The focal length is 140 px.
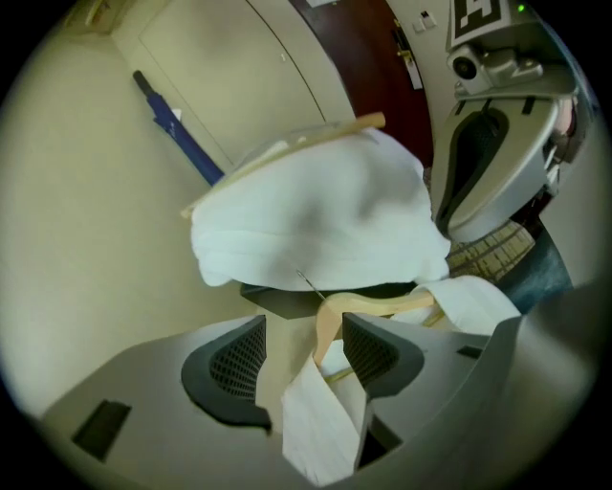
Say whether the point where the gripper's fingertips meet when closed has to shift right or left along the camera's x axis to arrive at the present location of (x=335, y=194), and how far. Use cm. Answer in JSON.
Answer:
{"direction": "right", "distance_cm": 3.7}

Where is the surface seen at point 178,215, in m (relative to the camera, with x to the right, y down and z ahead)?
(-0.348, -0.075, 0.325)

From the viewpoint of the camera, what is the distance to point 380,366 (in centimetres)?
6.4

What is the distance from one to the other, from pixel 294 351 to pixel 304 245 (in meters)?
0.348

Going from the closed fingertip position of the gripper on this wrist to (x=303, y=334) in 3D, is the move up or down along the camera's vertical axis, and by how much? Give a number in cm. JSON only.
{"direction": "down", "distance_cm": 21.7}

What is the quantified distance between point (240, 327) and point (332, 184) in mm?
198

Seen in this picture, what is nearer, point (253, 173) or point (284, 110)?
point (253, 173)

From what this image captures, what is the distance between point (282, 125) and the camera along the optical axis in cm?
39.6

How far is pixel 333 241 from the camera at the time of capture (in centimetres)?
20.2

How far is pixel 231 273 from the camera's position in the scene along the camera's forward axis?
22.3 centimetres

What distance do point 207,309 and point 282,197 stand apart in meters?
0.361

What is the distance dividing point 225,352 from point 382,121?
30.6 centimetres

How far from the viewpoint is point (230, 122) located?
0.369 metres

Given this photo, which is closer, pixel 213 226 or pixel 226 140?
pixel 213 226

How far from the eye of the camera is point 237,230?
0.666 feet

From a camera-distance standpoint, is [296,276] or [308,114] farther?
[308,114]

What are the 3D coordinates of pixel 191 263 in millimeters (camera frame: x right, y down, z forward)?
(-302, 57, 332)

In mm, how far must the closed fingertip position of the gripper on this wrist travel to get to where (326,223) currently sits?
123

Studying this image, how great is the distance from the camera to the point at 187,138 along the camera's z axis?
1.067 ft

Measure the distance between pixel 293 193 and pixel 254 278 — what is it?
0.148 metres

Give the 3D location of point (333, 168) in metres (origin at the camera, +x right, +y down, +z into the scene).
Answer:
(0.043, -0.108, 0.196)

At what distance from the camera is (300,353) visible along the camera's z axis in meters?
0.350

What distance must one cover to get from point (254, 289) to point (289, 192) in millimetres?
201

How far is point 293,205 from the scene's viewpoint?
202 millimetres

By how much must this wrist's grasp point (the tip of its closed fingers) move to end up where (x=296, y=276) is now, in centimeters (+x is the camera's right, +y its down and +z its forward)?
(-1.9, -0.1, 11.5)
